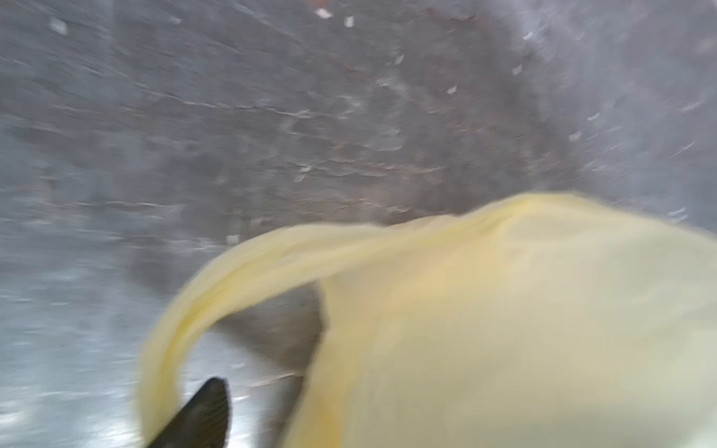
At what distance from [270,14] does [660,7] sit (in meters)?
0.349

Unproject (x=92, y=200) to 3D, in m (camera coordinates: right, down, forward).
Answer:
(-0.104, -0.009, 0.135)

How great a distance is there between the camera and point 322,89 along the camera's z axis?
0.174 meters

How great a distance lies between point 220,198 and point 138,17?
76mm

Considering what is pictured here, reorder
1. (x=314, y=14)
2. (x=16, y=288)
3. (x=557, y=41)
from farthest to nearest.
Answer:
(x=557, y=41) → (x=314, y=14) → (x=16, y=288)

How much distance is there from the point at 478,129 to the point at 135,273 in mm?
199

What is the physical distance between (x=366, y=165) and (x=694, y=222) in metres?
0.370

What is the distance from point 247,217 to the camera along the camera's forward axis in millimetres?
163

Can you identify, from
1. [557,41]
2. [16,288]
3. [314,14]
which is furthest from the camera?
[557,41]

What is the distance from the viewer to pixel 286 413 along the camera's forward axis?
18.0 centimetres

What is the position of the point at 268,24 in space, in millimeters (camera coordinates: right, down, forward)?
(-42, -87, 159)

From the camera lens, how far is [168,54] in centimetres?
14.1

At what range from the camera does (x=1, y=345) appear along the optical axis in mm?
127

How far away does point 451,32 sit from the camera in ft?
0.681

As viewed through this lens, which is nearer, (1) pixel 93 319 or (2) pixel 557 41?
(1) pixel 93 319

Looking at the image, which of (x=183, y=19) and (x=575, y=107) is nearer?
(x=183, y=19)

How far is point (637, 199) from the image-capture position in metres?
0.313

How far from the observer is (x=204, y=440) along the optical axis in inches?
3.13

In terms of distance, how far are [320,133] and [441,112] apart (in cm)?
7.8

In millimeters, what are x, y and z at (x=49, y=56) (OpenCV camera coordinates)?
(-115, -58, 124)

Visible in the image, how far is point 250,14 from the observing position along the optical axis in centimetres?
15.5

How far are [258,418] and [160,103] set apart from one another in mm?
141

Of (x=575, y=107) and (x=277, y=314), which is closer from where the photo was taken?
(x=277, y=314)
